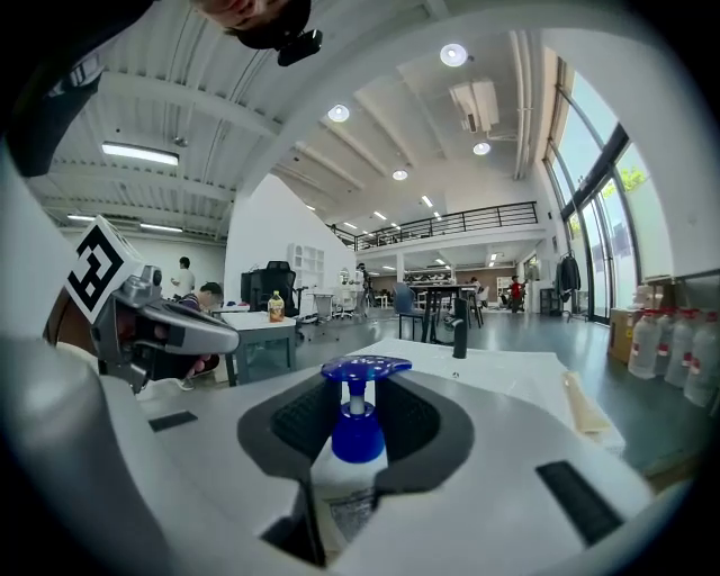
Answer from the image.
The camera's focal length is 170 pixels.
(1) what's the real distance the spot at (289, 173) to the spot at (396, 128)
Report lengths in m. Just the number.
Solution: 4.78
(2) How far away from the viewer does the spot at (501, 168) sit in m? Just the number.
Solution: 4.21
(3) Need the closer of the spot at (510, 366) and the spot at (261, 366) to the camera.
Solution: spot at (510, 366)
(4) Of the two, the spot at (350, 205) and the spot at (259, 306), which is closest to the camera?
Solution: spot at (259, 306)
(5) distance the spot at (501, 168) and the spot at (510, 366)
Report lengths in m. Just the number.
Solution: 7.36
(6) 20 meters — is the spot at (289, 173) closer than that to the camera? True or false?
Solution: true
(7) In this photo, does the spot at (396, 128) lie less than 8 meters from the point the shot was taken from? True or false?
Solution: true
